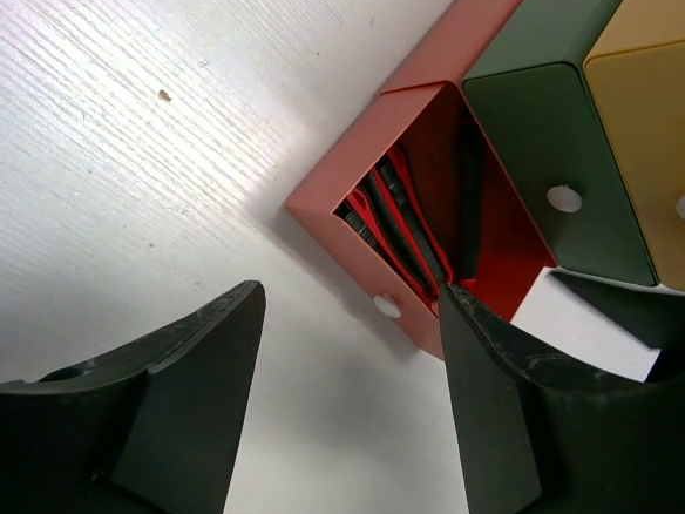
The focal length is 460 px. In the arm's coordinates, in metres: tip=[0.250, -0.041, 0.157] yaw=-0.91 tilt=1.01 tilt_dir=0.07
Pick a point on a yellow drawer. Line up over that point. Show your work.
Yellow drawer: at (669, 63)
Where the gripper would land: (188, 250)
Error right in the image ≈ 0.128 m
Error up in the image ≈ 0.084 m
Image right, in the arm's axes = (cos(yaw), sin(yaw)) = (cos(-0.91), sin(-0.91)) = (0.614, -0.790)
Image up, in the arm's axes = (-sin(yaw), cos(yaw)) = (0.790, 0.614)
Move = error right * image right + error up * image up = 0.128 * (0.614, -0.790) + 0.084 * (0.790, 0.614) = (0.145, -0.050) m
Target = tip + move = (0.250, -0.041) + (0.145, -0.050) = (0.395, -0.091) m
Distance to move = sqrt(0.145^2 + (-0.050)^2) = 0.153 m
Already lined up (within 0.02 m)? 0.153 >= 0.02, so no
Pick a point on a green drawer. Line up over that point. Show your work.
Green drawer: at (528, 93)
Where the gripper would land: (188, 250)
Error right in the image ≈ 0.135 m
Error up in the image ≈ 0.084 m
Image right, in the arm's axes = (cos(yaw), sin(yaw)) = (cos(-0.91), sin(-0.91)) = (0.614, -0.790)
Image up, in the arm's axes = (-sin(yaw), cos(yaw)) = (0.790, 0.614)
Move = error right * image right + error up * image up = 0.135 * (0.614, -0.790) + 0.084 * (0.790, 0.614) = (0.149, -0.055) m
Target = tip + move = (0.250, -0.041) + (0.149, -0.055) = (0.399, -0.096) m
Distance to move = sqrt(0.149^2 + (-0.055)^2) = 0.159 m
Already lined up (within 0.02 m)? 0.159 >= 0.02, so no
